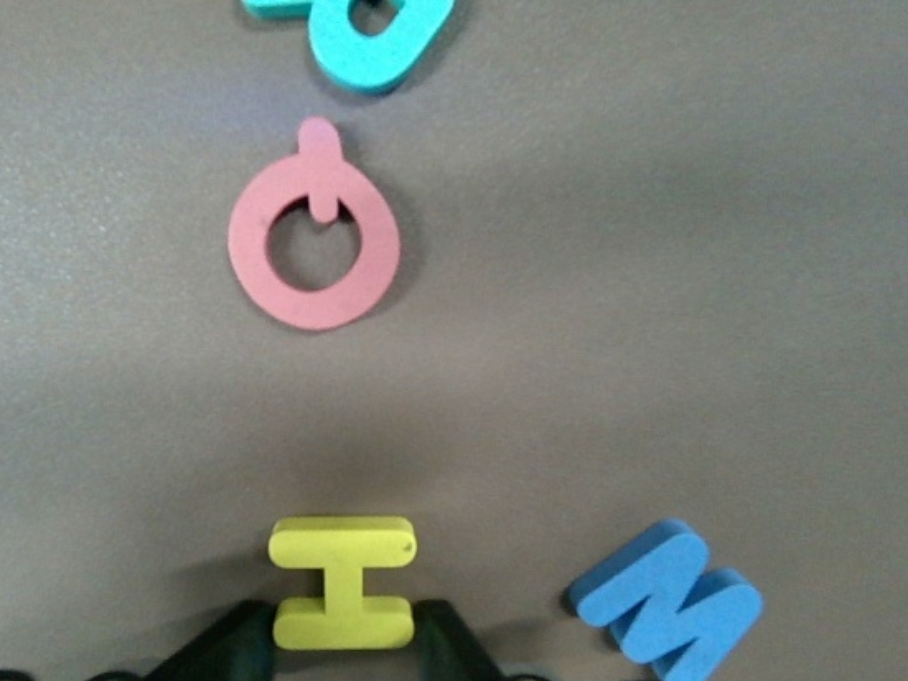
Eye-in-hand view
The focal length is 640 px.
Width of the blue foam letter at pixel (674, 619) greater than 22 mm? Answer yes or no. Yes
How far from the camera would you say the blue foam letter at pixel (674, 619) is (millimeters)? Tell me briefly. Looking through the camera, the blue foam letter at pixel (674, 619) is about 144 mm away.
